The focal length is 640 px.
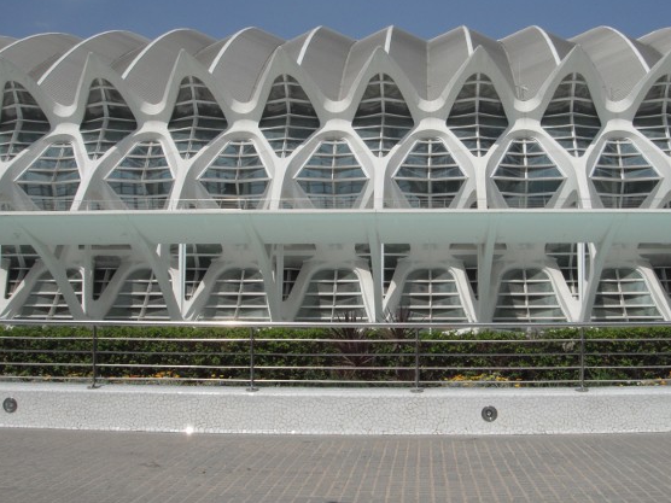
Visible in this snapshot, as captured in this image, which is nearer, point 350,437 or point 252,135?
point 350,437

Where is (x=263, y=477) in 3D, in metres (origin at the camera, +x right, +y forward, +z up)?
(-0.69, 6.26, -2.17)

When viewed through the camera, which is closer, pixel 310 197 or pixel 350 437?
pixel 350 437

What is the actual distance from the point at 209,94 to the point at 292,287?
10.3 m

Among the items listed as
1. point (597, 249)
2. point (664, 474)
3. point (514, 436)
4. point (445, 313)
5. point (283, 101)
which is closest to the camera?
point (664, 474)

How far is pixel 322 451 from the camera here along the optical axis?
281 inches

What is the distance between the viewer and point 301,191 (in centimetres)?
2677

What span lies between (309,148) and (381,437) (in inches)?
827

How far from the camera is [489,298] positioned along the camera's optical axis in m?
23.6

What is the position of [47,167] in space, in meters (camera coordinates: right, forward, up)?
(-12.45, 28.83, 3.67)

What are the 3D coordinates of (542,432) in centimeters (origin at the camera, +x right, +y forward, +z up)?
(255, 775, -223)

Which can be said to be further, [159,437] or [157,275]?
[157,275]

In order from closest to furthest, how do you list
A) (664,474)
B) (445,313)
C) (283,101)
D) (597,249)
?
(664,474) < (597,249) < (445,313) < (283,101)

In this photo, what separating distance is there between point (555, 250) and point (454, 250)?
13.4 feet

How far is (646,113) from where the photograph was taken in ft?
92.7

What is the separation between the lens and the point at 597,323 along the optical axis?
27.7 feet

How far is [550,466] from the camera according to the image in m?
6.37

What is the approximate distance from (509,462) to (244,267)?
67.4 ft

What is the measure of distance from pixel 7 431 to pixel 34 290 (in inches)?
801

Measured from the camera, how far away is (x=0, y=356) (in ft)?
37.6

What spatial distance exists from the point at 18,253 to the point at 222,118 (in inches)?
408

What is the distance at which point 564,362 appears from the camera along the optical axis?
31.9 ft

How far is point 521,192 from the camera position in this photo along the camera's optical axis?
85.6 ft
